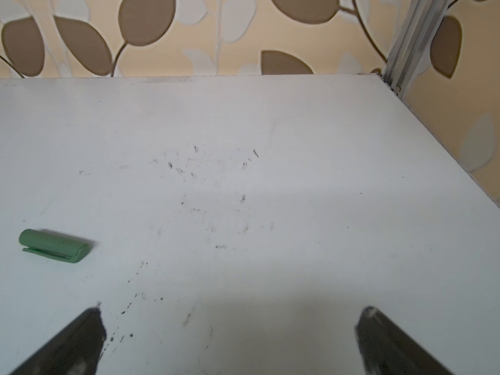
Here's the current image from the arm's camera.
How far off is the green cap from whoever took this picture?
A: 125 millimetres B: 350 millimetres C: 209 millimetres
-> C
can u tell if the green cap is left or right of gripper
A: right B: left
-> B
